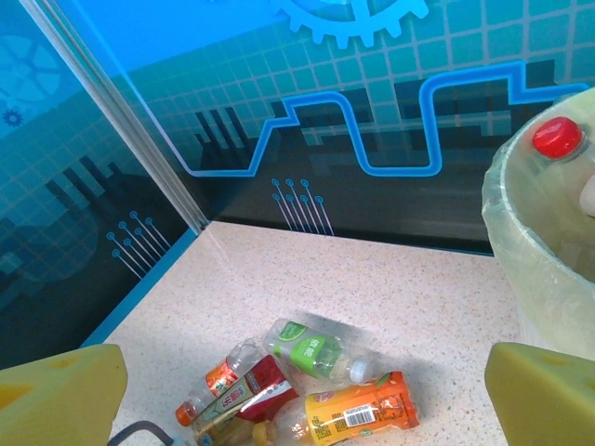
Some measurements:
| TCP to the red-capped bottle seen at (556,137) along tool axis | 21cm |
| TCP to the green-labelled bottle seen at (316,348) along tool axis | 30cm |
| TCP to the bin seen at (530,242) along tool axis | 13cm |
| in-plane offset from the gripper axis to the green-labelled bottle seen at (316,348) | Right: 2cm and down: 30cm |
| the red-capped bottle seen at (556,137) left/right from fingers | Right: 20cm |
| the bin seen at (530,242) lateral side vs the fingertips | Right |
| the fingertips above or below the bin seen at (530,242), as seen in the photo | Below |
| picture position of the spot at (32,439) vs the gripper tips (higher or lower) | Lower |
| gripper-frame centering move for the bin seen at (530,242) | Right: 14cm and down: 3cm |
